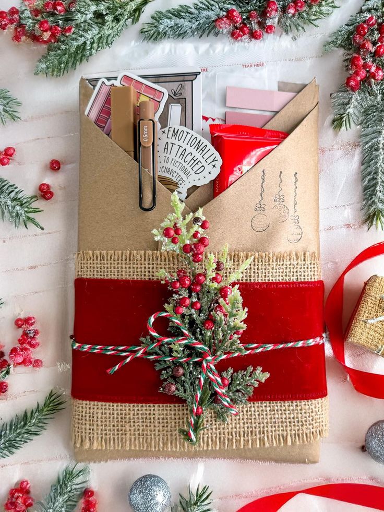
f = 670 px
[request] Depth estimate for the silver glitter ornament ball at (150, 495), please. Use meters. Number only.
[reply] 0.388
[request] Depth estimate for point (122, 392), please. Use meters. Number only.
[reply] 0.390
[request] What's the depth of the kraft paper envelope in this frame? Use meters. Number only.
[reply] 0.391
